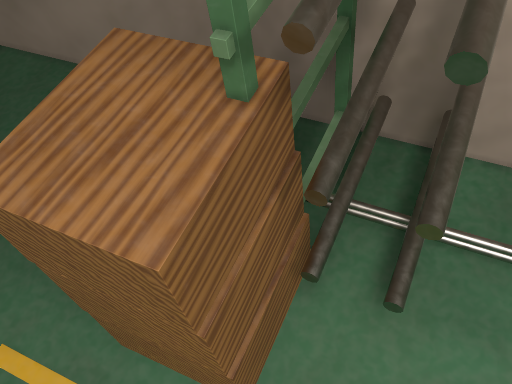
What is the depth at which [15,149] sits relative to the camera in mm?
1121

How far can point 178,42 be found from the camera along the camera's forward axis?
130.5 centimetres

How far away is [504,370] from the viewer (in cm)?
170.6

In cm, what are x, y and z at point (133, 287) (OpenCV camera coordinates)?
(-27.6, 21.5, 105.4)

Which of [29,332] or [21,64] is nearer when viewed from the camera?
[29,332]

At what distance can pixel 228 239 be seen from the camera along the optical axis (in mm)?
1163

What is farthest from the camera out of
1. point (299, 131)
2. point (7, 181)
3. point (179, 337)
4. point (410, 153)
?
point (299, 131)

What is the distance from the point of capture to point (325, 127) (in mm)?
2525

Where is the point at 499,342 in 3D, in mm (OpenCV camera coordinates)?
(919, 568, 1766)

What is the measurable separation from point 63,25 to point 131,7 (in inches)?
25.16

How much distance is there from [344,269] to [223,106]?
1137 millimetres

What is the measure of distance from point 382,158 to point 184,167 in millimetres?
1552

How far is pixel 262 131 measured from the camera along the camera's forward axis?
1.168 metres

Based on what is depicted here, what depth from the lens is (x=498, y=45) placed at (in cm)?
179.9

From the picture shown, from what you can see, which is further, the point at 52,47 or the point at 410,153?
the point at 52,47

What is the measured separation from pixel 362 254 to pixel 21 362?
4.922ft

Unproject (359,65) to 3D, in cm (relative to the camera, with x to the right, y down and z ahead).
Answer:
(47.6, -58.2, 215.1)

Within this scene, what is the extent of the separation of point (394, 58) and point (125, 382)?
5.739 feet

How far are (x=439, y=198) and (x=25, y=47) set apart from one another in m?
3.091

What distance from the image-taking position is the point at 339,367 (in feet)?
5.831

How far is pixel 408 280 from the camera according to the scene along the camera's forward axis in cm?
159.9

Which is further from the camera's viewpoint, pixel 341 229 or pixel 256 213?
pixel 341 229

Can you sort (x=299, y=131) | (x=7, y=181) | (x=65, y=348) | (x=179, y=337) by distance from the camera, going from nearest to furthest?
(x=7, y=181), (x=179, y=337), (x=65, y=348), (x=299, y=131)
